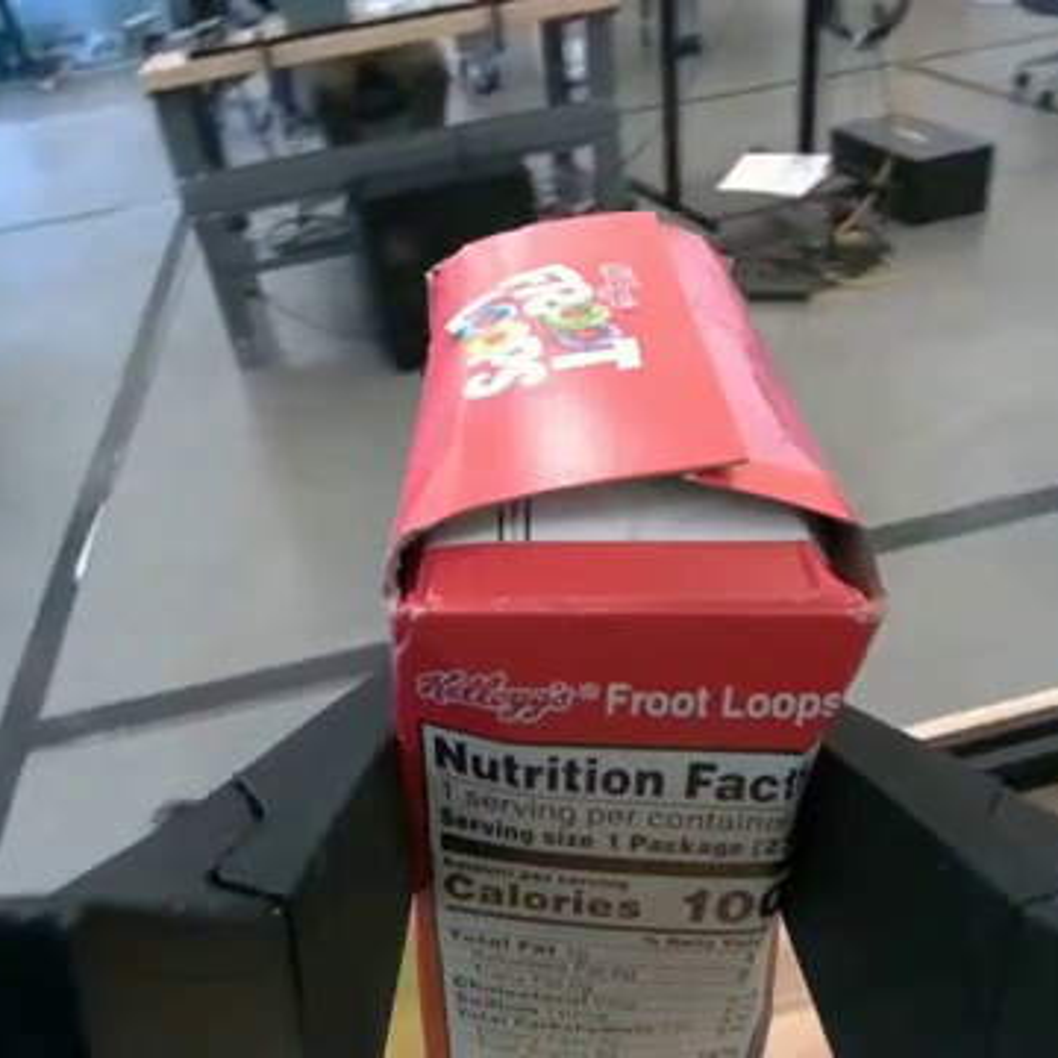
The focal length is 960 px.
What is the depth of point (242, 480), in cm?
228.2
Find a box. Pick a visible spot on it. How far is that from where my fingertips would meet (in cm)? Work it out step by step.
Where the fingertips would meet: at (587, 705), depth ≈ 11.0 cm
Box: at (630, 586), depth ≈ 7.2 cm
Forward = object depth − fingertip depth = 7.2 − 11.0 = -3.8 cm
Right of the fingertips ≈ 0.0 cm
Down from the fingertips ≈ -1.5 cm
Total distance = √(forward² + right² + down²) = √((-3.8)² + 0.0² + (-1.5)²) = 4.1 cm
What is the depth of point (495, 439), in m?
0.080
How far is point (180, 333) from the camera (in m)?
3.049
